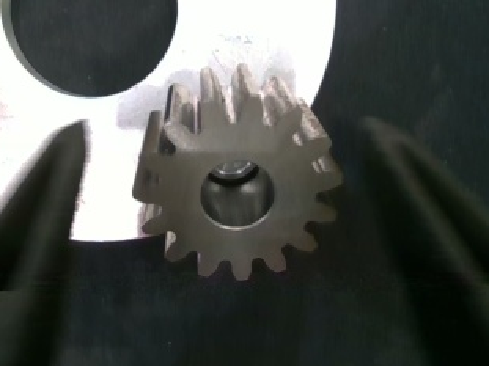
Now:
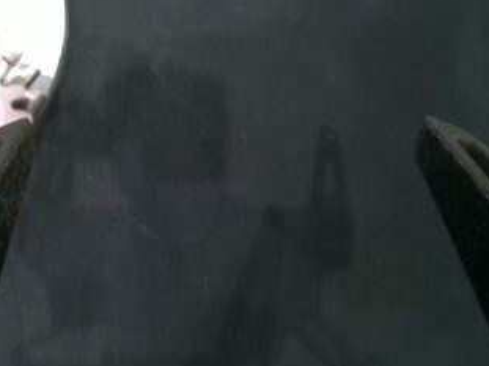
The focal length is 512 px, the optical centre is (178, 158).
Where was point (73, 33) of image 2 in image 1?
[331, 75]
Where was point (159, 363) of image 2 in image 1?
out of view
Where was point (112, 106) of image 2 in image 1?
[356, 169]
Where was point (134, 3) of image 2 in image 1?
[415, 47]
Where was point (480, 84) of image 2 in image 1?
out of view
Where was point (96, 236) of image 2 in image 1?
[299, 319]
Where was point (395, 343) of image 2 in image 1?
out of view
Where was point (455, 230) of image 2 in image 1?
on the gripper
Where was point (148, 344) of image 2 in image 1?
out of view
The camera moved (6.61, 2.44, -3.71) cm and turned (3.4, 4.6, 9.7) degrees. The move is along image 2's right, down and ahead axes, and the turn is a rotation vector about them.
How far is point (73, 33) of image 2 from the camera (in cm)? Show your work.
Same point in image 1: (331, 75)
Lens distortion: small
Corrected for the turn = (331, 75) rotated by (-3.4, -4.6, -9.7) degrees = (273, 87)
Shift in x = 273 - 73 = 200 px
Pixels from centre = 273 - 178 = 95 px
Depth = (focal length × move right - pixels from centre × move ahead) / shift = (512 × 6.61 - 95 × (-3.71)) / 200 = (3384.32 - (-352.45)) / 200 = 3736.77 / 200 = 18.7 cm
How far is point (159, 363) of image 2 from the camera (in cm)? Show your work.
Same point in image 1: out of view, so can't triangulate
Estimated depth ≈ 20.6 cm
